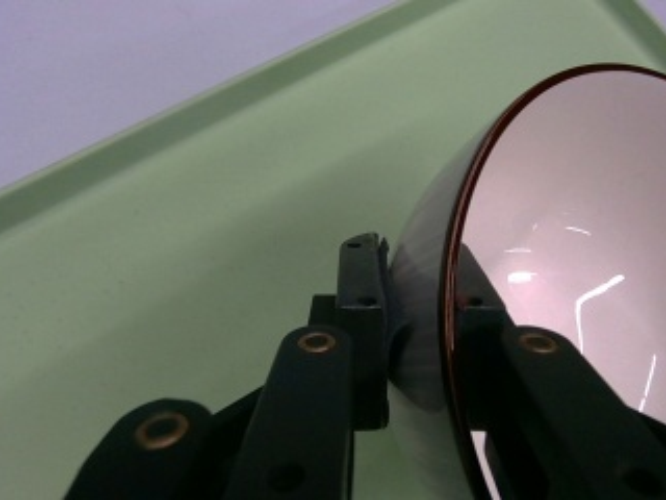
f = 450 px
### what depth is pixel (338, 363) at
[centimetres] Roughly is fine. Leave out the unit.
7

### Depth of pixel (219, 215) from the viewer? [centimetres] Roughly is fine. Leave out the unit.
21

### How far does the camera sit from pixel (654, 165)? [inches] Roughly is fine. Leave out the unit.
6

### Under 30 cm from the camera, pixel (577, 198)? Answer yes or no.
Yes

